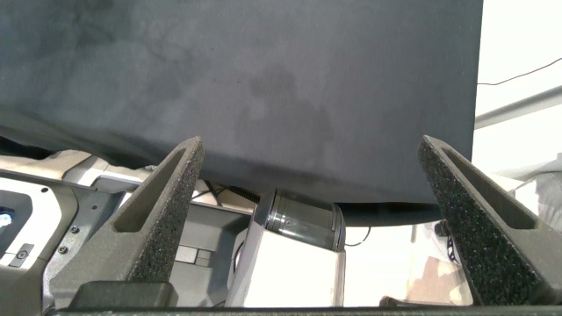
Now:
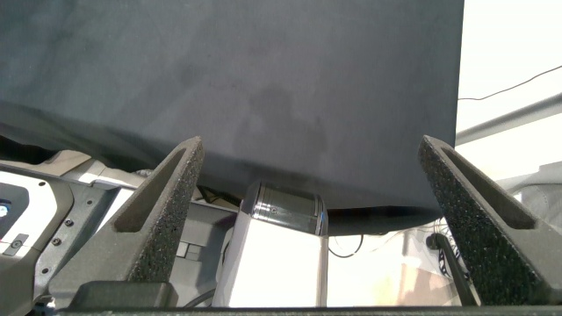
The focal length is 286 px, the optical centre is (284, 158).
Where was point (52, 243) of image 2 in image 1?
[58, 252]
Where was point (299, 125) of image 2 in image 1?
[308, 121]
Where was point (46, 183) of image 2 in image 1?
[48, 189]
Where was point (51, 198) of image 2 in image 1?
[55, 205]
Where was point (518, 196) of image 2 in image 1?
[532, 184]
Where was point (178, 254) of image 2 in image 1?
[187, 259]
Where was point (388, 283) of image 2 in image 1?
[397, 271]
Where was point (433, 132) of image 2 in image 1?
[450, 124]
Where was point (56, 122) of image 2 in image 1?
[55, 125]
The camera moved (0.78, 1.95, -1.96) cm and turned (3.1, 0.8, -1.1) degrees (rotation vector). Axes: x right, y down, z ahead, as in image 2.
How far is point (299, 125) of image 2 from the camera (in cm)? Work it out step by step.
Same point in image 1: (308, 121)
Lens distortion: small
Without the rotation = (308, 121) rotated by (-3.1, -0.8, 1.1) degrees = (304, 137)
Shift in y = 137 - 125 = 12 px
Pixels from centre = 137 - 158 = -21 px
Depth = (focal length · move down - pixels from centre · move ahead) / shift = (286 · 1.95 - (-21) · (-1.96)) / 12 = (557.7 - 41.16) / 12 = 516.54 / 12 = 43.0 cm
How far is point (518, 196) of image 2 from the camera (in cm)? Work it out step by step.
Same point in image 1: (532, 184)
Lens distortion: small
Without the rotation = (532, 184) rotated by (-3.1, -0.8, 1.1) degrees = (526, 204)
Shift in x = 526 - 518 = 8 px, too small to triangulate
Estimated depth ≈ 88.4 cm
